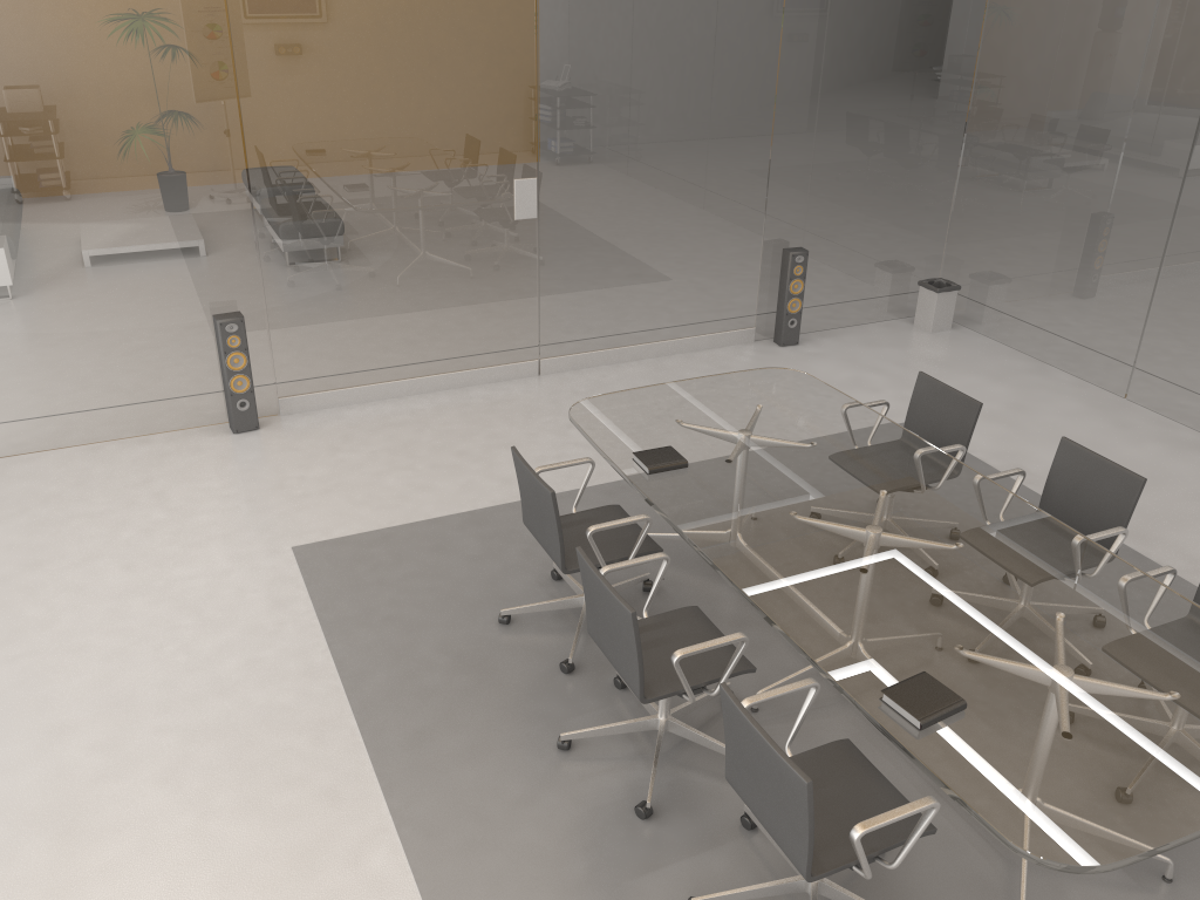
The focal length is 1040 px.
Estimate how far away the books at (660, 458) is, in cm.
430.1
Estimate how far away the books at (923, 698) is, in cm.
297.7
